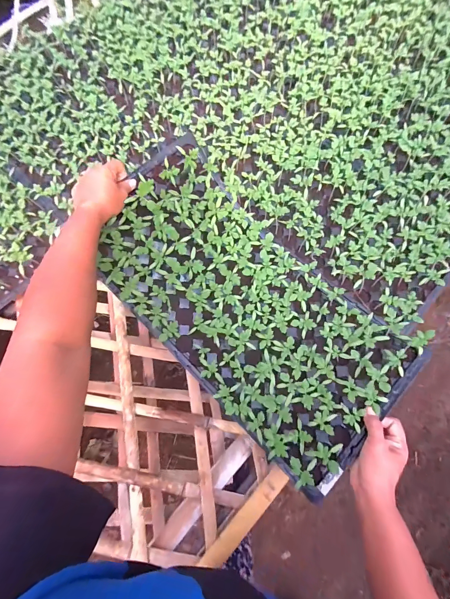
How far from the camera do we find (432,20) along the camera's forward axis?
0.71 meters

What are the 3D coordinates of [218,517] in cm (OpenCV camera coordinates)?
(-1.0, 36.1, 46.5)

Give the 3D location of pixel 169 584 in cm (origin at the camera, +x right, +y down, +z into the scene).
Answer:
(-4.3, 22.4, 22.2)

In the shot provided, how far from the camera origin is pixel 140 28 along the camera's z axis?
0.72 m

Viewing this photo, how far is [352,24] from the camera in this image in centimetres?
72.9

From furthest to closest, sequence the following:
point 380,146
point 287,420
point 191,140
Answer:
point 380,146 → point 191,140 → point 287,420

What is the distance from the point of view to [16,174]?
649 millimetres

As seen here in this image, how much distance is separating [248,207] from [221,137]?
17.3 centimetres

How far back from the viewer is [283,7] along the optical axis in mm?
738

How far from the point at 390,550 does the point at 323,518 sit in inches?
37.58

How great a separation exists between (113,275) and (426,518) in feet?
4.65

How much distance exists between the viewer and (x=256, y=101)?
25.58 inches

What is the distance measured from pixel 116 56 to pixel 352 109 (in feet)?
1.92

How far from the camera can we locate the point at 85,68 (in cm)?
69.7

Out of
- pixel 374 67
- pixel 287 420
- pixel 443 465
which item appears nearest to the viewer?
pixel 287 420

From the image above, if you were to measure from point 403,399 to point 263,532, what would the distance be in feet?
2.64

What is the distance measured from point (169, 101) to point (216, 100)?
111 mm

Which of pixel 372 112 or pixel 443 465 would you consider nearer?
pixel 372 112

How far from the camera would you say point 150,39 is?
2.325ft

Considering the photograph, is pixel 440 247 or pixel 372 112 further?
pixel 372 112

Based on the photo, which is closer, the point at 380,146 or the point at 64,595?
the point at 64,595

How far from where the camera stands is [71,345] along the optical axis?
0.29 metres

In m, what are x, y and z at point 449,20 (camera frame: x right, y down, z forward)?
(0.565, -0.702, 0.709)
